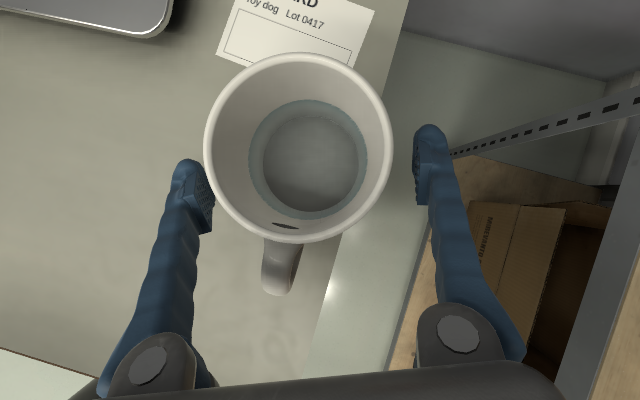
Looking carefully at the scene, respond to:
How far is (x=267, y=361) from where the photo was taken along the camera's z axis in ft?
0.722

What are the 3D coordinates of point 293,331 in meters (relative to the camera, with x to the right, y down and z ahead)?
(-0.021, 0.102, 0.218)

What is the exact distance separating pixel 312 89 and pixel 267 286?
102mm

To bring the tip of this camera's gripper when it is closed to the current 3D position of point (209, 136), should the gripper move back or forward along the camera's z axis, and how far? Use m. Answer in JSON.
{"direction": "back", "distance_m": 0.057}

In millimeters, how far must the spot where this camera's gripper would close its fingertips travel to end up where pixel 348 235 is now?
809

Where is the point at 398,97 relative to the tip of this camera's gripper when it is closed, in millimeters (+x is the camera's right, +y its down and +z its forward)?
(268, -319, 763)

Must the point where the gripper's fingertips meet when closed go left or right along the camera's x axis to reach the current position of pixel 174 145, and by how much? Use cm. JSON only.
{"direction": "left", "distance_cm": 10.5}

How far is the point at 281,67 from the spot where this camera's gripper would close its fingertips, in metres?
0.066

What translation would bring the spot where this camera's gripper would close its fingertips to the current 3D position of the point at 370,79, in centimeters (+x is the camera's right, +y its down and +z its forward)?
(4.4, -6.7, 3.2)

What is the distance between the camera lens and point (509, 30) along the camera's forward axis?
79.6cm

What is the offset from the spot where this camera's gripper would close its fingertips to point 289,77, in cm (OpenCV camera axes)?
(-0.7, -3.5, -4.4)

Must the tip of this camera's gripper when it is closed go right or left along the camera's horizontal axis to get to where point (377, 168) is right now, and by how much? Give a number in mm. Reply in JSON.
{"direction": "right", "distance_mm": 33}

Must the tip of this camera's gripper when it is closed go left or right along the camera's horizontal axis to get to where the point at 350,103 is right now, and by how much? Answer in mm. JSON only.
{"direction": "right", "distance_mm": 22}

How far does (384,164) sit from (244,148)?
8.2cm

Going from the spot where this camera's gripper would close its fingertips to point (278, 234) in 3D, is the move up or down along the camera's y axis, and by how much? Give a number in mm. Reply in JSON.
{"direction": "down", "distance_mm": 37}

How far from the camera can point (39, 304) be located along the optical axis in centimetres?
22.7

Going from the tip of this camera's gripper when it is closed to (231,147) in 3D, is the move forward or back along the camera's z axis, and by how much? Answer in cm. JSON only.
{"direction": "back", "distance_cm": 3.5}

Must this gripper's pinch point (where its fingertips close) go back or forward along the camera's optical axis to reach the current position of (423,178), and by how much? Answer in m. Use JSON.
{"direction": "back", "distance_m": 0.038}

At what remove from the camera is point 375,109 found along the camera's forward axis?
0.379 feet

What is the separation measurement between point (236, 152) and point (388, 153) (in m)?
0.079
